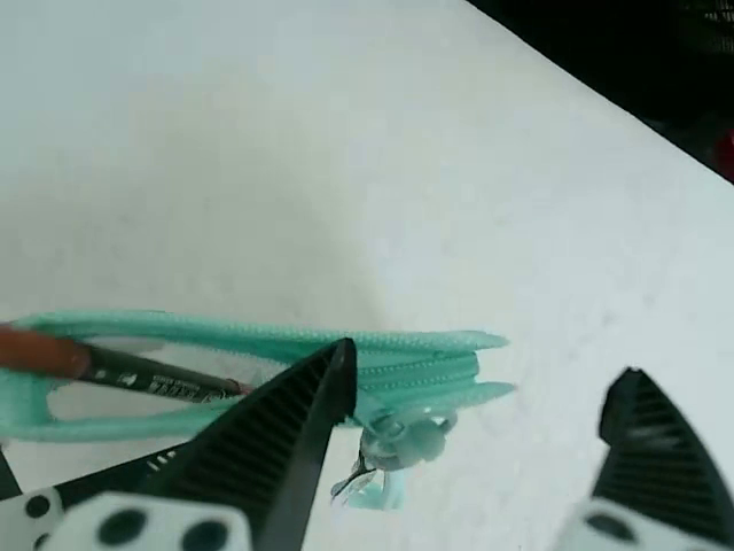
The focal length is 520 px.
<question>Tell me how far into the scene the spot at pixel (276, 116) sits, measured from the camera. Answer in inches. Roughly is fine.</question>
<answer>14 in.</answer>
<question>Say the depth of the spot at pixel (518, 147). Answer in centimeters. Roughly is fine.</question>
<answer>37 cm.</answer>
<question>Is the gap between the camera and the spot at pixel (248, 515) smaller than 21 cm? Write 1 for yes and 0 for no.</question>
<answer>1</answer>
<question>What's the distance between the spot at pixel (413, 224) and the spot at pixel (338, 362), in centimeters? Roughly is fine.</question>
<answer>24 cm.</answer>
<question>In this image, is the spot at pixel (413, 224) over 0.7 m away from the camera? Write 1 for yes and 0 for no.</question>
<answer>0</answer>
